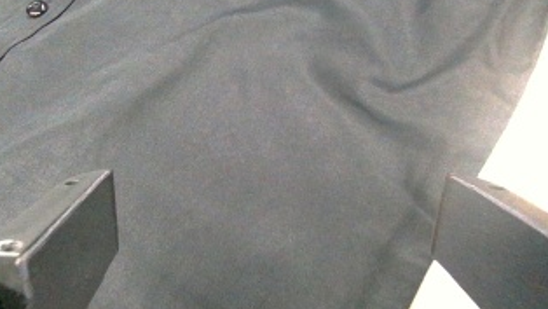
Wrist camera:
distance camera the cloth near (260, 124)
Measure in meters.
0.152 meters
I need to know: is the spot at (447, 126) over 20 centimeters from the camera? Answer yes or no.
no
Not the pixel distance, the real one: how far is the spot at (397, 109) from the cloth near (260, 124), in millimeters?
53 millimeters
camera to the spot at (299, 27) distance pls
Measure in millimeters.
178 millimeters
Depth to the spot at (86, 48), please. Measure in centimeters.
18.2 centimeters
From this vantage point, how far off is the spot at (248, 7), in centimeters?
18.7 centimeters
